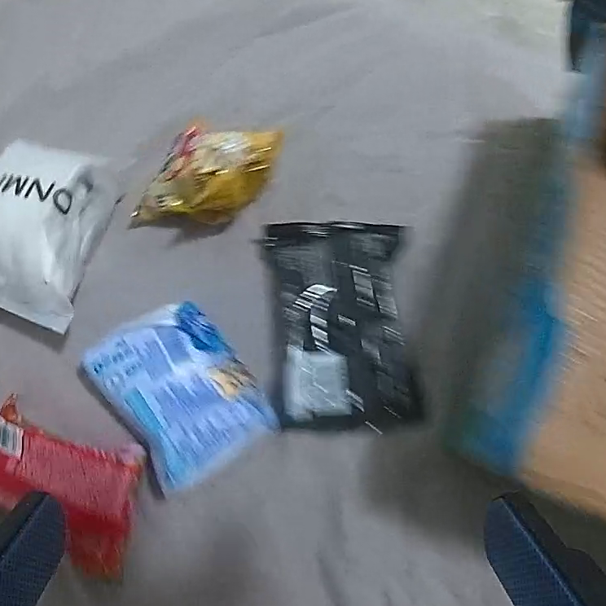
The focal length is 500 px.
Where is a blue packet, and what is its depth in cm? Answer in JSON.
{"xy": [181, 398], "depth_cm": 28.1}
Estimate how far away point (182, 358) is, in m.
0.286
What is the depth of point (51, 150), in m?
0.298
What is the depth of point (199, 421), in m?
0.284
